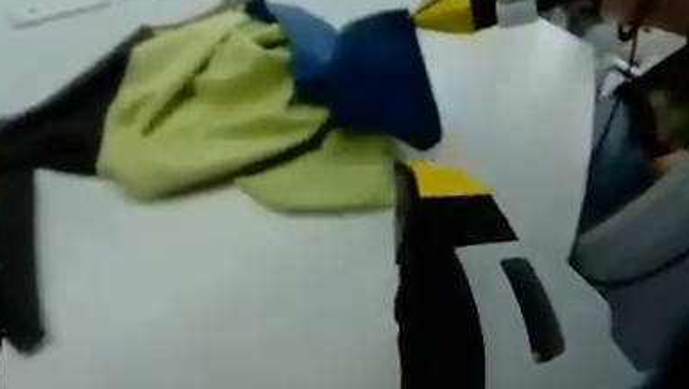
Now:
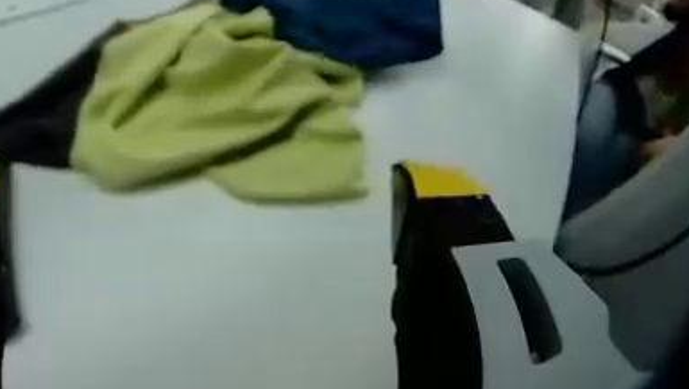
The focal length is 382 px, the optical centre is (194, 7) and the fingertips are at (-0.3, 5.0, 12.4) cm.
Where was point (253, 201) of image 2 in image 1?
[281, 211]
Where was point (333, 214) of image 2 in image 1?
[361, 224]
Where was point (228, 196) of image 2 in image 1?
[257, 206]
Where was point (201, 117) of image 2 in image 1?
[230, 126]
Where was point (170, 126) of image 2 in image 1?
[199, 134]
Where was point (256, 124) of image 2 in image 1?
[286, 134]
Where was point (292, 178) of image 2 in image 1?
[321, 188]
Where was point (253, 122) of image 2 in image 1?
[282, 132]
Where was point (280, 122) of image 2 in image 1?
[309, 132]
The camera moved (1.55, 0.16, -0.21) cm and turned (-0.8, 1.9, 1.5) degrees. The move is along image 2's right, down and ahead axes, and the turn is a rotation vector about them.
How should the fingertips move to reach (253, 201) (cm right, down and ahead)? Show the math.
In image 1: (281, 211)
Lens distortion: too large to triangulate
Depth ≈ 23.6 cm
Right of the camera ≈ 4.0 cm
Down from the camera ≈ 13.3 cm
From the fingertips = (right, down, depth) − fingertips = (4.0, 13.3, 23.6) − (-0.3, 5.0, 12.4) = (4.3, 8.3, 11.2) cm
Between the fingers? no
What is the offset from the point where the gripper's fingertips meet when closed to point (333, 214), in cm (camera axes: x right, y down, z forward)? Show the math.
In image 1: (361, 224)
Lens distortion: too large to triangulate
Depth ≈ 22.2 cm
Right of the camera ≈ 9.5 cm
Down from the camera ≈ 14.1 cm
From the fingertips = (right, down, depth) − fingertips = (9.5, 14.1, 22.2) − (-0.3, 5.0, 12.4) = (9.8, 9.1, 9.8) cm
Between the fingers? no
